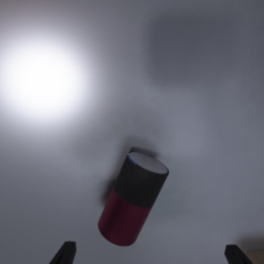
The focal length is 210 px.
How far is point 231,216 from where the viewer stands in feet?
0.634

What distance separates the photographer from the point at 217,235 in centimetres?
19.8

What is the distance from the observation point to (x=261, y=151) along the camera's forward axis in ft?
0.580

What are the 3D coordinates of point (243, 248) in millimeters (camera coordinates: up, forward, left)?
(-117, 206, -112)

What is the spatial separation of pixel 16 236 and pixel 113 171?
9.9 cm

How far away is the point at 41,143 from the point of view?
15.4cm

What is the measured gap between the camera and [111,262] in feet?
0.633

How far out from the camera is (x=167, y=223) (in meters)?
0.187

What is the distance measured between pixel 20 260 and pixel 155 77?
19.2 centimetres

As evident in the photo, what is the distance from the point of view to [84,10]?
13.3cm

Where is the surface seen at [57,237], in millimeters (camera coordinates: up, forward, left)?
(-91, 179, 64)

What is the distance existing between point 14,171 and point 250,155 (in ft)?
0.630

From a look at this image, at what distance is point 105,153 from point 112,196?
33 millimetres

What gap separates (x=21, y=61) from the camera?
0.137 metres

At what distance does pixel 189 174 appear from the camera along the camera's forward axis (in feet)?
0.575

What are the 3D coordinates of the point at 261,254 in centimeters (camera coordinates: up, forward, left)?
(-12.2, 20.4, -12.8)

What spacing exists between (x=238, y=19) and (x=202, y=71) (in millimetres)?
42
